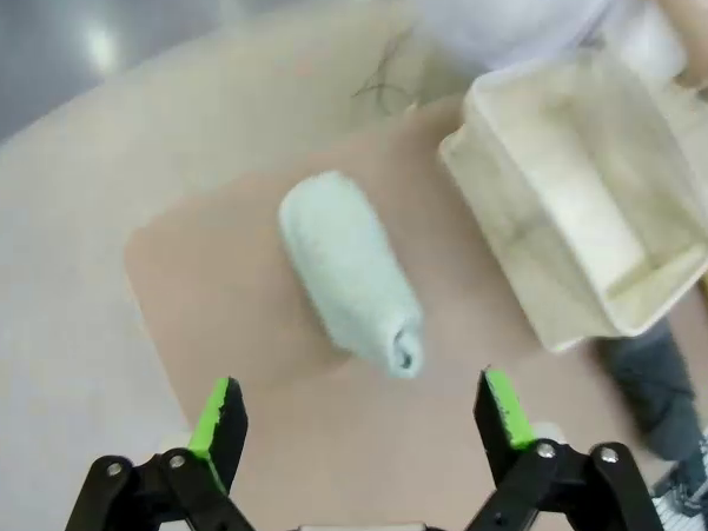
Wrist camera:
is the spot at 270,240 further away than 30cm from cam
Yes
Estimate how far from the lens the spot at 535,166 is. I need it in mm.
484mm
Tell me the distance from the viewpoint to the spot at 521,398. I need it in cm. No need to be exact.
43cm
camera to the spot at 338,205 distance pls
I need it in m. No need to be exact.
0.40m
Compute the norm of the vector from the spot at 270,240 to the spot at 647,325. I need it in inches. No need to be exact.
15in
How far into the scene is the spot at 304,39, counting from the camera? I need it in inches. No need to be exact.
60in
